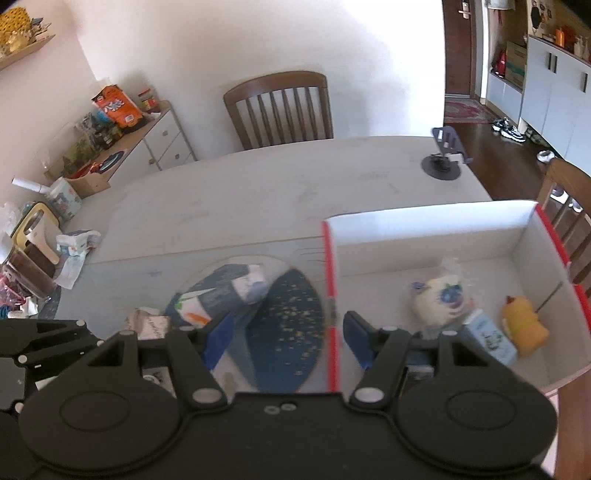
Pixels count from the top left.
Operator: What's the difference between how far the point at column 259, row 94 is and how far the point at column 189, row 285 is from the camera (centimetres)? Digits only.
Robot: 64.2
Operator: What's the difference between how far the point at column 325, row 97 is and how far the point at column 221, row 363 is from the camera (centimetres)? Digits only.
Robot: 69.2
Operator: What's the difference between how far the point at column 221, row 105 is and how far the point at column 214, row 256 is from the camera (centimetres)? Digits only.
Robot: 69.7
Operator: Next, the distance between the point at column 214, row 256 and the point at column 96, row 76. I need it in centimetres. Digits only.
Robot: 134.6
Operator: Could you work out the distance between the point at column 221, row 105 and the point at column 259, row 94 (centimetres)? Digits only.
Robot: 20.7
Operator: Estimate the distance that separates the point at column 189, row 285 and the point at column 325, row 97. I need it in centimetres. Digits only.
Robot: 97.4
